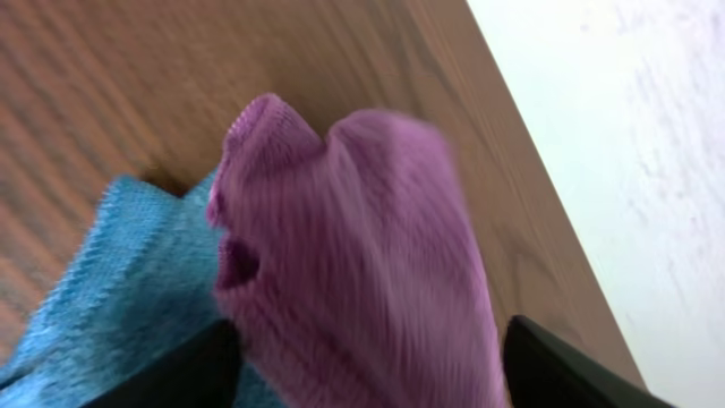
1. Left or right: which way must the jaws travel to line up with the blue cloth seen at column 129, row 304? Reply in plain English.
The blue cloth seen at column 129, row 304 is positioned to the gripper's left.
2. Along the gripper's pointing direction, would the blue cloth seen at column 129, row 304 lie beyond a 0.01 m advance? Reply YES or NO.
YES
